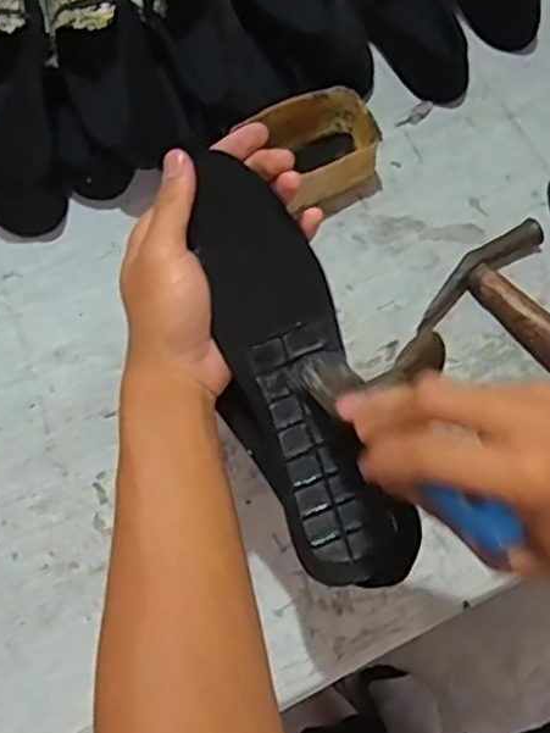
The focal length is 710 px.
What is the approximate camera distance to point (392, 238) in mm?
634

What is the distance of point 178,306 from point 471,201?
1.302 ft

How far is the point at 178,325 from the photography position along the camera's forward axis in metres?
0.347

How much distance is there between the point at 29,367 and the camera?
60.2cm

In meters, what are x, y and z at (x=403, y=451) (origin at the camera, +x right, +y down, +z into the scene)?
(0.052, 0.035, 0.293)

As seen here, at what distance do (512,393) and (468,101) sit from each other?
1.640 ft

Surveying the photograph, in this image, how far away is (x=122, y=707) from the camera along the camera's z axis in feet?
0.900

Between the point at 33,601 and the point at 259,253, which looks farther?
the point at 33,601

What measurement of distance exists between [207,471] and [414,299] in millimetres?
327

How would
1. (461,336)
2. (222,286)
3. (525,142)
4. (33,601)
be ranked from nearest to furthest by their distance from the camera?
1. (222,286)
2. (33,601)
3. (461,336)
4. (525,142)

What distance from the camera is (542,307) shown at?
1.952ft

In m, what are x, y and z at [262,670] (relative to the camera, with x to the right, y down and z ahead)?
(-0.005, 0.127, 0.306)

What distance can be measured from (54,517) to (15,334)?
0.163 metres

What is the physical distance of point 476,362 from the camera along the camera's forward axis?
0.592 meters

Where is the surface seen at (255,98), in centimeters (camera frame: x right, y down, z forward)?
(-1.8, -24.3, 63.8)

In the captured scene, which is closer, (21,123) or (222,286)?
(222,286)

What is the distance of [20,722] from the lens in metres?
0.504

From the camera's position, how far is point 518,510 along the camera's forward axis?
0.268m

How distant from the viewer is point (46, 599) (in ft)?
1.753

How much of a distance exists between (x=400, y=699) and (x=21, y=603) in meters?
0.818

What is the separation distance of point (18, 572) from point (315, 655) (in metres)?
0.226

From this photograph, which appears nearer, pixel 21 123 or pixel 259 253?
pixel 259 253

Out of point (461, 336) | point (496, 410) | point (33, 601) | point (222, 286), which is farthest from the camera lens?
point (461, 336)
